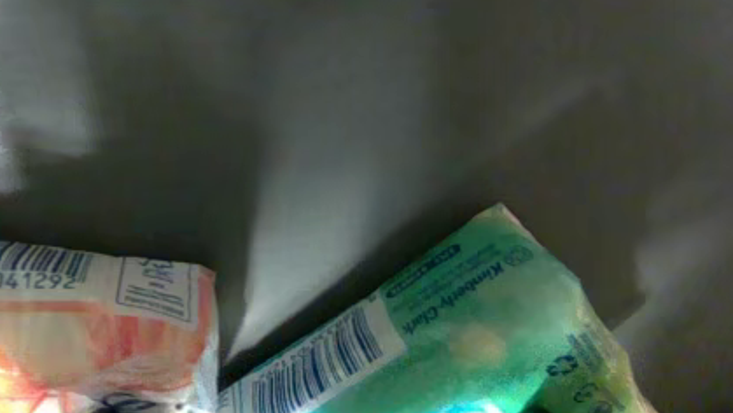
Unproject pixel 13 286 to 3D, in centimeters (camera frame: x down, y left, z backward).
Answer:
(1.0, 4.7, -7.0)

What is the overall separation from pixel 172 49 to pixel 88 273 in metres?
0.033

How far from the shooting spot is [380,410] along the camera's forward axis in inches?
3.49

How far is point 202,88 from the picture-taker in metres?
0.079

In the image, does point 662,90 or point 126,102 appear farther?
point 662,90

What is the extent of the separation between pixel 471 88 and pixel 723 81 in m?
0.044

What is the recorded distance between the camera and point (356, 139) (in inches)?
3.50

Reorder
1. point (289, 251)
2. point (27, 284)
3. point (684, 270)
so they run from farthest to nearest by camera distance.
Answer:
point (684, 270) → point (289, 251) → point (27, 284)

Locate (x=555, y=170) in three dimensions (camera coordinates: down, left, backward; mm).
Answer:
(-6, -32, -100)

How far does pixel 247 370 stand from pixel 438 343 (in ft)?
0.129

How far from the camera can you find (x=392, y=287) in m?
0.099

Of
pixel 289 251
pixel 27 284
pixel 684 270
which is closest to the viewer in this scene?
pixel 27 284

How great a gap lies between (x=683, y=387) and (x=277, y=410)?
0.325 ft

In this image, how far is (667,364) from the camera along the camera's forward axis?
0.436ft

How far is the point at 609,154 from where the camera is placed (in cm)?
10.2

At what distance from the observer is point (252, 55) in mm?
78

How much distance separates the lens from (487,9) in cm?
8.4

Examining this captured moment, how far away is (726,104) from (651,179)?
1.6cm

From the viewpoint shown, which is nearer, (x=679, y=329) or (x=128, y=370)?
(x=128, y=370)

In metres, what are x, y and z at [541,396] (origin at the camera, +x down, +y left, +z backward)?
(0.030, -0.027, -0.090)

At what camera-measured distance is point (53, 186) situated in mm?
80

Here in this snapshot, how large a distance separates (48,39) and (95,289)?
33 millimetres

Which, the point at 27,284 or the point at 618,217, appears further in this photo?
the point at 618,217
